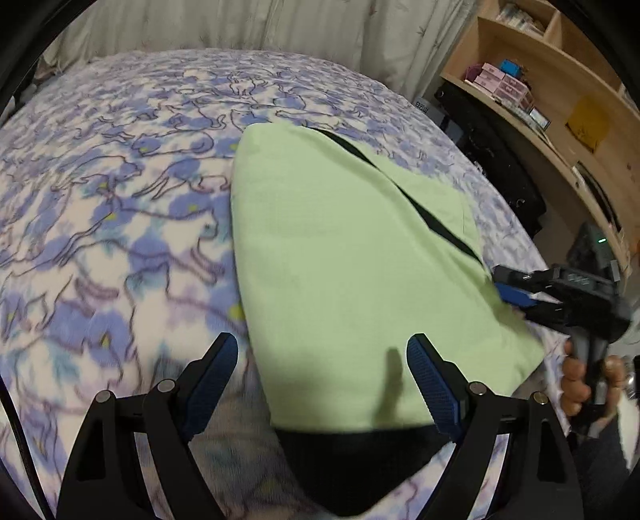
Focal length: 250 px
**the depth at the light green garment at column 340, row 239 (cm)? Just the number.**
16.2

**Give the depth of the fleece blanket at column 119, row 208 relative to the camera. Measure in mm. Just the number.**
172

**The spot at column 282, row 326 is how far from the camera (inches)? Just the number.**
5.0

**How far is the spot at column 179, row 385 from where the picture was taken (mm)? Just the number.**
71

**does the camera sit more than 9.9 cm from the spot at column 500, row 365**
yes

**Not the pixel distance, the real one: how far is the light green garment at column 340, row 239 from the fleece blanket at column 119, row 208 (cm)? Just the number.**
20.8

